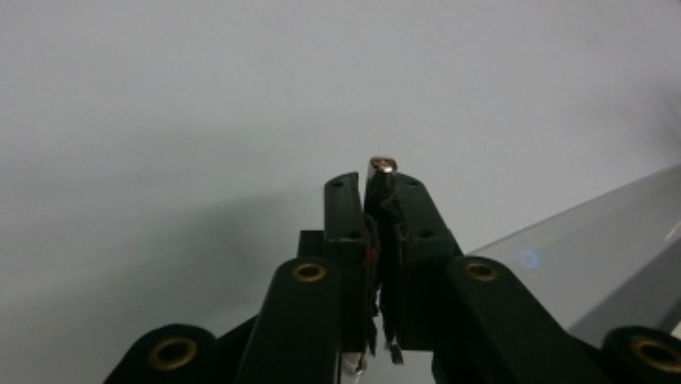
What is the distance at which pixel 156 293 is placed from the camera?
0.115m

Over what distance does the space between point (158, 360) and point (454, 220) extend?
0.452ft

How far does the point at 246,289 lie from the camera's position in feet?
0.411

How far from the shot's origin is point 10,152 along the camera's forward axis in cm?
11.8

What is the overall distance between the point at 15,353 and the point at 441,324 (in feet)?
0.332

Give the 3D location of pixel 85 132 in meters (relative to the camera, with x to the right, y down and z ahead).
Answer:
(-0.083, -0.019, 0.129)

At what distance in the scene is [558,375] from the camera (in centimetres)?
5.1

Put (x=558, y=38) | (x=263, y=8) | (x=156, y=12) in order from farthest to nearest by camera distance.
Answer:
(x=558, y=38)
(x=263, y=8)
(x=156, y=12)

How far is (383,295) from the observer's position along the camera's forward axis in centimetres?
9.3

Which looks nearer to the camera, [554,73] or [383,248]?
[383,248]

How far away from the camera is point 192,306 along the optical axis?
11.7 cm

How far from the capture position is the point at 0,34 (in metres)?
0.134

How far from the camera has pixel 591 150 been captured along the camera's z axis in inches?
9.48

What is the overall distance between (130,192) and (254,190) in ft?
0.129

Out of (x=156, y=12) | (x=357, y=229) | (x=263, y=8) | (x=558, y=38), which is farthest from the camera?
(x=558, y=38)

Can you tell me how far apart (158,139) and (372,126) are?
0.088 metres

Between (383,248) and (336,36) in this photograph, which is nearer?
(383,248)

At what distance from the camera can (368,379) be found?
0.126 metres

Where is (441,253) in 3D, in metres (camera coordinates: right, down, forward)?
(0.020, 0.012, 0.079)

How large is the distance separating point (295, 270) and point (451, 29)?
21.9cm

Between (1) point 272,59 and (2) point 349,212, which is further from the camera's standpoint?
(1) point 272,59

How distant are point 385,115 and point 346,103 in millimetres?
20

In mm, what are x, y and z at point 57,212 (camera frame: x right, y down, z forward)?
(-82, 6, 115)
